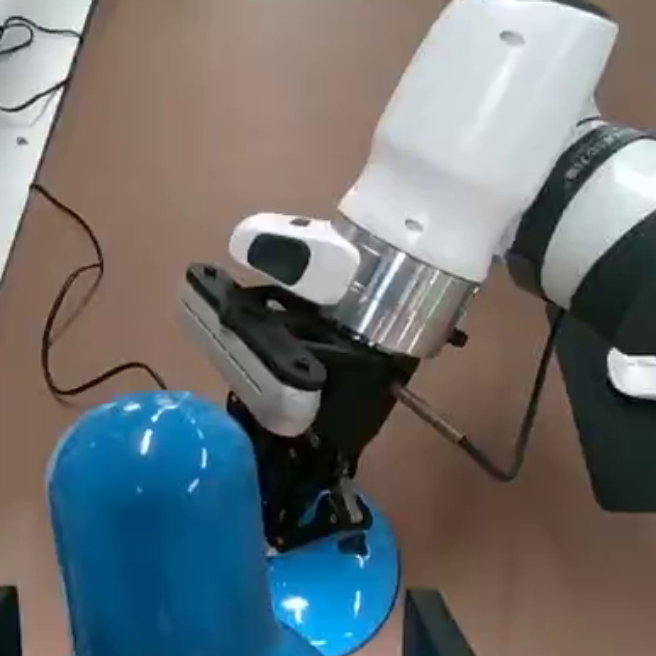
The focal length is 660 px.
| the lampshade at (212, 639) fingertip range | 2.8 cm |
